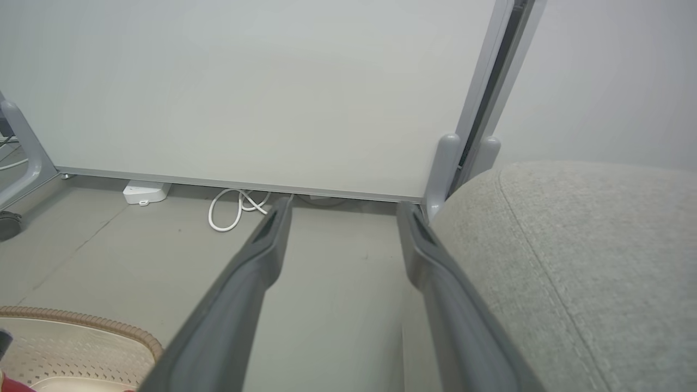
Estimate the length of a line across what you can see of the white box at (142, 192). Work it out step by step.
Actual size ≈ 10.2 cm
Edges: (123, 191), (166, 195)
Apparent size = √((166 − 123)² + (195 − 191)²) = 43 px
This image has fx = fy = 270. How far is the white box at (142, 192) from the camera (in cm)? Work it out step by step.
Depth = focal length × actual size ÷ apparent size = 270 × 10.2 ÷ 43 = 64.0 cm
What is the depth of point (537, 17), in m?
0.39
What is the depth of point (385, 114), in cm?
50.8
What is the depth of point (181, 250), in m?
0.56
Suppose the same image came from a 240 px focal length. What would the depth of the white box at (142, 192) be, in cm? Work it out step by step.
Depth = focal length × actual size ÷ apparent size = 240 × 10.2 ÷ 43 = 56.9 cm
